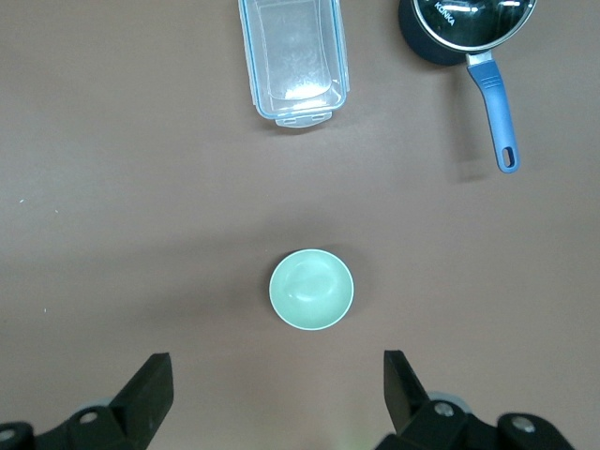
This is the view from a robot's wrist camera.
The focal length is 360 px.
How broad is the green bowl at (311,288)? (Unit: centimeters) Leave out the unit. 13.9
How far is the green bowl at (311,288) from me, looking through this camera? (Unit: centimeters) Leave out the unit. 62.5
